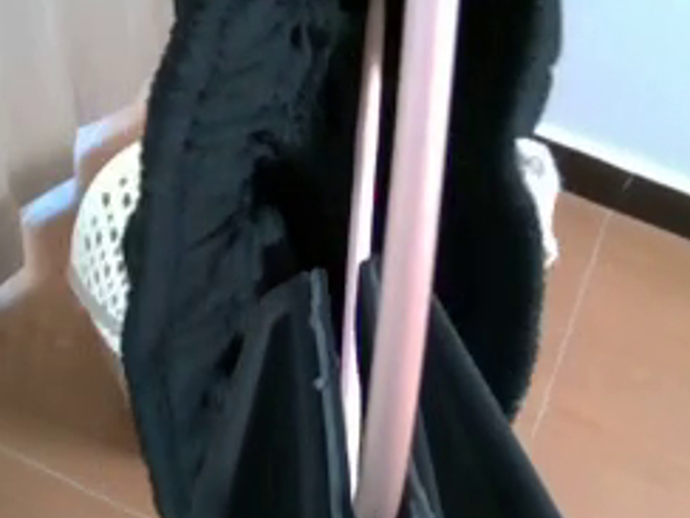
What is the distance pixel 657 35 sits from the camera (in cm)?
128.4

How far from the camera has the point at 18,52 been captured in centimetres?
115.0

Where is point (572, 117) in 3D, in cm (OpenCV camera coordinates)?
(34.1, -21.2, 144.1)

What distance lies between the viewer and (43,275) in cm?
136.8

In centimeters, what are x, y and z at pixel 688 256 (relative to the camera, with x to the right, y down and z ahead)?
(53.2, -0.2, 147.6)

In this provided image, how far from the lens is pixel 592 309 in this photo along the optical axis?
4.595ft

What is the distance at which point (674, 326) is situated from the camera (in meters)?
1.39

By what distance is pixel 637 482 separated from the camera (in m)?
1.23

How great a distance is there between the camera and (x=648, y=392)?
4.335 ft

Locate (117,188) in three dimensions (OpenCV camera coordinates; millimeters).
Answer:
(-272, -84, 1090)

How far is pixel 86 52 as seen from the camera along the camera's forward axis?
4.371ft

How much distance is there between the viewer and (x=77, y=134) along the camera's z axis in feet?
4.67

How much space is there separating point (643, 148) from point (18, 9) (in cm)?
90.5

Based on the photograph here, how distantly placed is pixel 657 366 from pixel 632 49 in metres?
0.45
